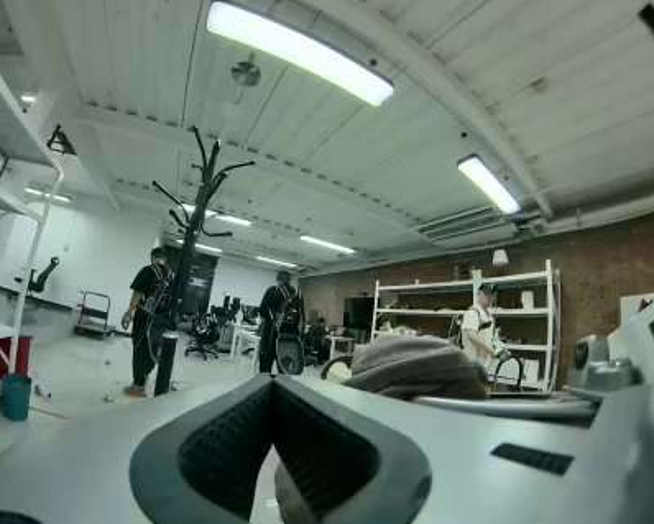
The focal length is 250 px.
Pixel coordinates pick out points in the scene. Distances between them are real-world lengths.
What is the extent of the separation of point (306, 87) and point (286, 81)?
0.548 feet

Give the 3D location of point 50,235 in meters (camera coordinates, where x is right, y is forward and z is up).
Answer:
(-5.236, 2.887, 0.514)

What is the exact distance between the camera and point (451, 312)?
11.696 feet

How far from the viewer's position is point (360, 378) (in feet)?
0.507

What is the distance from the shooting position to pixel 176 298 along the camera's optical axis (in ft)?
2.313

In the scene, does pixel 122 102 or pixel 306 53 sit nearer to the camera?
pixel 306 53

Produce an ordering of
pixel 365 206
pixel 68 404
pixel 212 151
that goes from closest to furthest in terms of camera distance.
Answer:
1. pixel 212 151
2. pixel 68 404
3. pixel 365 206

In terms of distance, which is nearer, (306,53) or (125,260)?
(306,53)

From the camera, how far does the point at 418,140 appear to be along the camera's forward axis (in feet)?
7.487

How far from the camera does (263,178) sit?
3024mm

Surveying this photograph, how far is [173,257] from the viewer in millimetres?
4391

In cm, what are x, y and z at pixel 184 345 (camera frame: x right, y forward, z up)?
(-259.4, 399.5, -162.3)

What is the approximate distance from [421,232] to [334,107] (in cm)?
259.6

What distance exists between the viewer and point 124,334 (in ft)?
11.945

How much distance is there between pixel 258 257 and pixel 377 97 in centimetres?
374.8

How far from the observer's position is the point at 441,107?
1.856 metres

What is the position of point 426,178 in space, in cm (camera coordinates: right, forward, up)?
(119.2, 286.6, 96.5)

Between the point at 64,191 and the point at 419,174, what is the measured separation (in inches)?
241.92

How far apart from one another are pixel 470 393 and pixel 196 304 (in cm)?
482.5

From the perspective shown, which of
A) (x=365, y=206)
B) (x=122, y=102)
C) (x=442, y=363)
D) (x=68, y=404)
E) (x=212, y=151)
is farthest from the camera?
(x=365, y=206)

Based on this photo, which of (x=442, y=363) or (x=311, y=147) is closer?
(x=442, y=363)

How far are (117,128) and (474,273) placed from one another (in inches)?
185.35

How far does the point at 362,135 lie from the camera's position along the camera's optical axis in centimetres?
228.8
